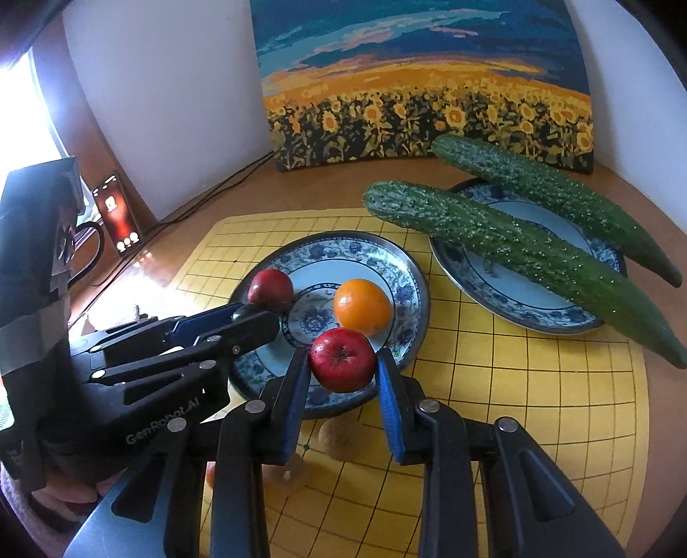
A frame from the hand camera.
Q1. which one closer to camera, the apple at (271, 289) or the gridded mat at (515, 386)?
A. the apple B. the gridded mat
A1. B. the gridded mat

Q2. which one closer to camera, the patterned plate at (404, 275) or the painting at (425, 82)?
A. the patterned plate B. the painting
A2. A. the patterned plate

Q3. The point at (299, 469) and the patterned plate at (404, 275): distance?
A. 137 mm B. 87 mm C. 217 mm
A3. A. 137 mm

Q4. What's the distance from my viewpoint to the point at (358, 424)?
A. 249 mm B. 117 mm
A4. B. 117 mm

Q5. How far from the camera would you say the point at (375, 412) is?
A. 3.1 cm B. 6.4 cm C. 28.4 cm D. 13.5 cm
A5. D. 13.5 cm

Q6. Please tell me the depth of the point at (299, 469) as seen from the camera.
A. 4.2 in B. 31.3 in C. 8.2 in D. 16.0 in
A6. A. 4.2 in

